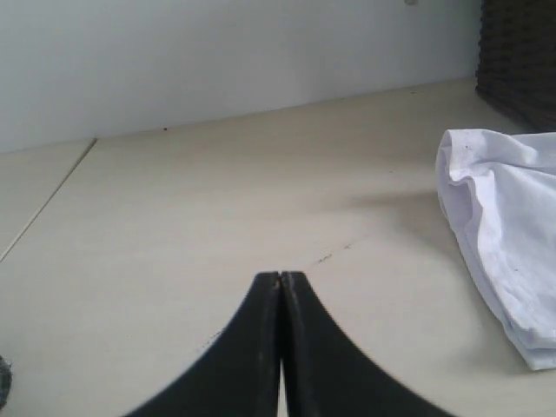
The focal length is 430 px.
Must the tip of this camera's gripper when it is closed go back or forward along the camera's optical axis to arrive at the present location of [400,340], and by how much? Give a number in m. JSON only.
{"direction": "forward", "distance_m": 0.179}

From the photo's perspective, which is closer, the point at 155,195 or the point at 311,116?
the point at 155,195

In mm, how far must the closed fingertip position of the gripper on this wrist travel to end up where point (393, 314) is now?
223

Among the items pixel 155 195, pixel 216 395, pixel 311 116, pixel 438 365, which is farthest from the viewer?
pixel 311 116

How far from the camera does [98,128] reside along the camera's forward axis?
0.689 metres

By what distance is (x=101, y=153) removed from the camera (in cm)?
64.2

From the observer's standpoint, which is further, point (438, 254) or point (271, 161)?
point (271, 161)

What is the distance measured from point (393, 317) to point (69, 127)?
590 millimetres

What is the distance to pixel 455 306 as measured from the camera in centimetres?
31.6

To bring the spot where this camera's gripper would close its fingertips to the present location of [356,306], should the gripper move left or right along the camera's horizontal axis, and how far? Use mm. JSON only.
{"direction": "right", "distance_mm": 60}

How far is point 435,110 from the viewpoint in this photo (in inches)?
22.44

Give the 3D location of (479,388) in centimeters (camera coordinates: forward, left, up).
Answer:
(26.4, -12.4, -12.2)

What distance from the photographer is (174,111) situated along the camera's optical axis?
67.3 centimetres

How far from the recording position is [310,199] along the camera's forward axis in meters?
0.450

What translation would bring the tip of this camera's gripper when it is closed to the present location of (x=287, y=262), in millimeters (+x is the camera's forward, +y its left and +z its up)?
(257, -9, -33)

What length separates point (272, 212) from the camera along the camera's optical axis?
1.454ft

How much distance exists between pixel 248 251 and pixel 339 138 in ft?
0.739

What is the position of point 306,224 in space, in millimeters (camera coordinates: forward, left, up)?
(418, -30, -35)

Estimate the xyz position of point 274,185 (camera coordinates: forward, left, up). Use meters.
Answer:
(0.484, 0.001, 0.004)

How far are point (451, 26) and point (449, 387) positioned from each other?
0.499m

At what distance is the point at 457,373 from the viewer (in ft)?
0.899

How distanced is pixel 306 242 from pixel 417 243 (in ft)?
0.319

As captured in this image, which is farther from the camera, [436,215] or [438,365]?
[436,215]

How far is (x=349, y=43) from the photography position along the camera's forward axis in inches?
24.08

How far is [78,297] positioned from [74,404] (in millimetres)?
109

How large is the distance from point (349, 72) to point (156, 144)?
305 millimetres

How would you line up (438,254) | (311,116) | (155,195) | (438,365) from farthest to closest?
(311,116)
(155,195)
(438,254)
(438,365)
